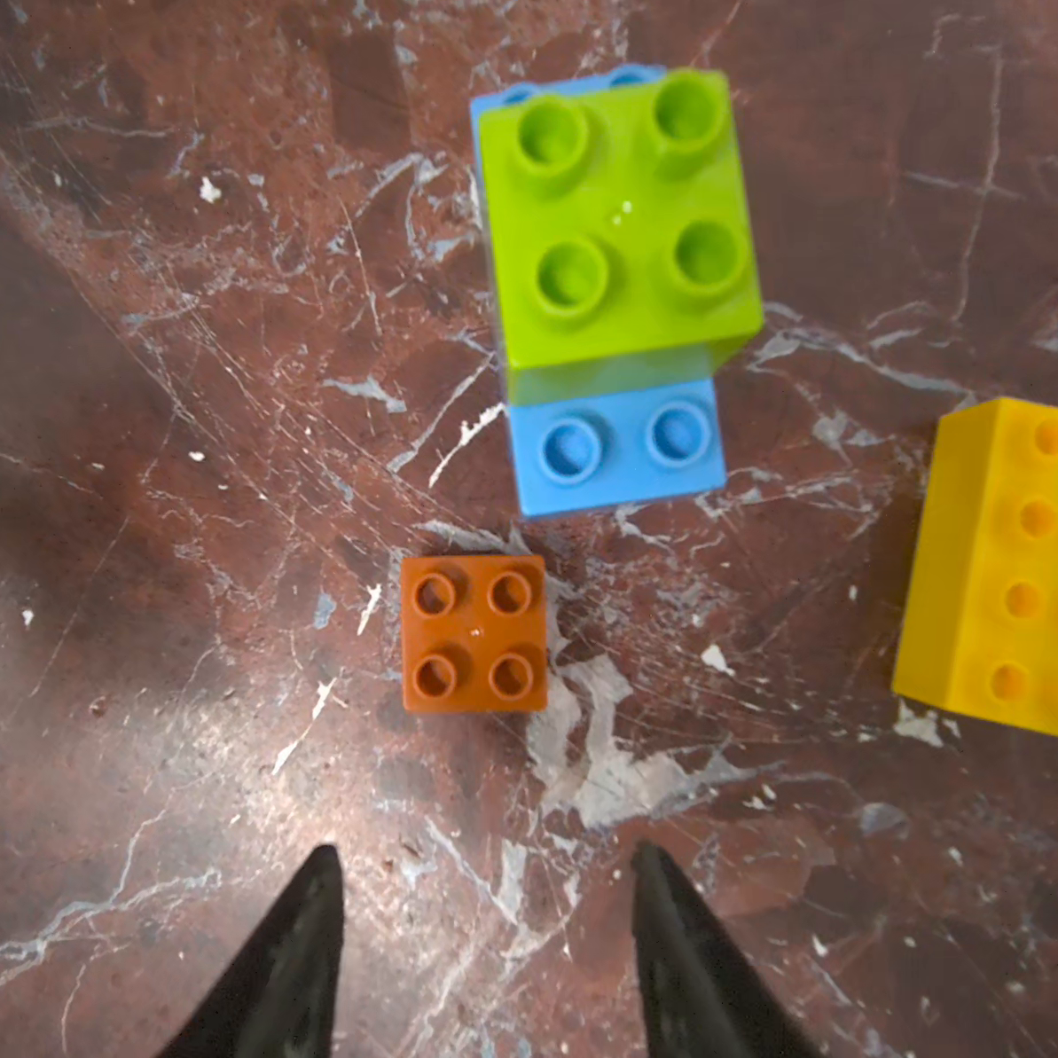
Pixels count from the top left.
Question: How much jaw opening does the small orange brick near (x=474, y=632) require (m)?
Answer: Maybe 0.032 m.

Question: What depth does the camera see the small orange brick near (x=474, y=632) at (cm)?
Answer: About 13.0 cm from the camera.

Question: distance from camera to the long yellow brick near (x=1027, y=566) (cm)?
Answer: Its depth is about 12.5 cm.

